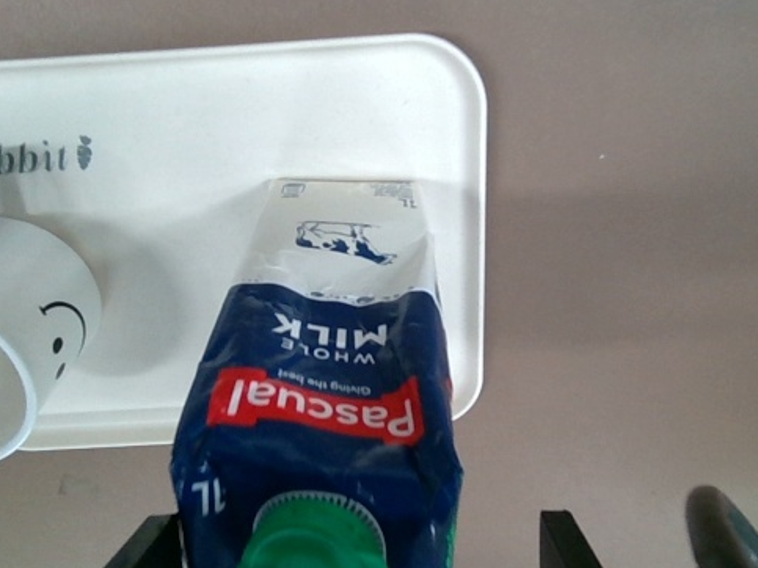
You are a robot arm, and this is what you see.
the milk at (317, 457) L-R distance from jaws	Left: 0.7 cm.
fingertip move to the tray at (209, 127)	Left: 8.0 cm / up: 12.7 cm / forward: 14.3 cm.
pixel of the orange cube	Can't see any orange cube.
